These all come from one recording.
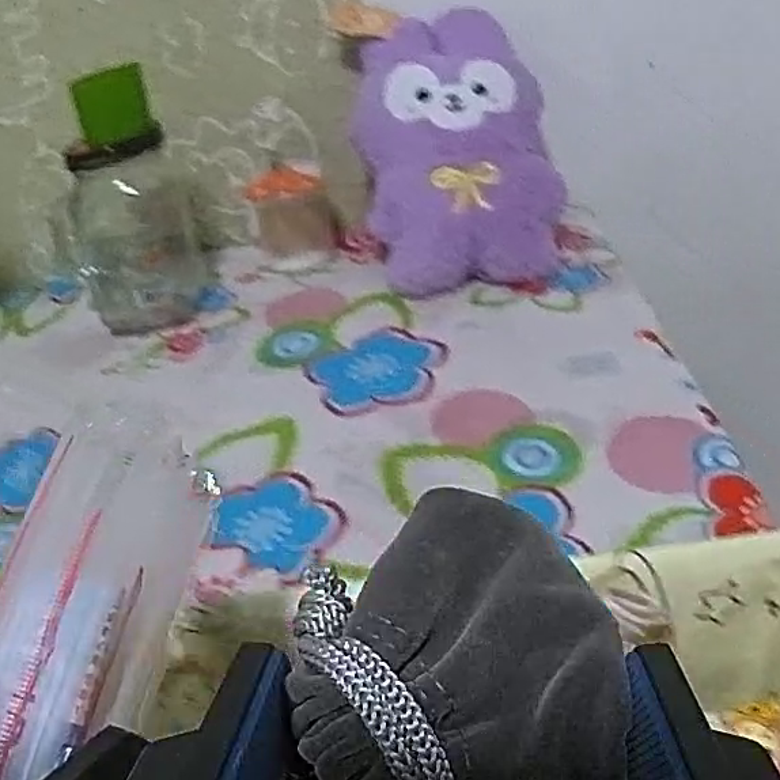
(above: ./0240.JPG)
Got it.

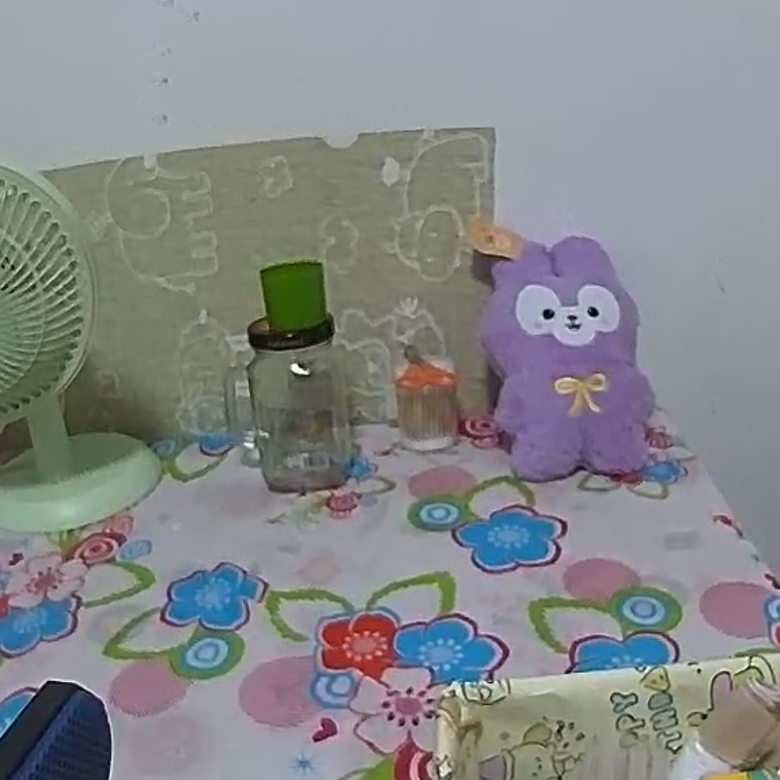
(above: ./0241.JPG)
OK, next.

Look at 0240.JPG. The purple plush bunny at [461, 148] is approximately 0.13 m in width.
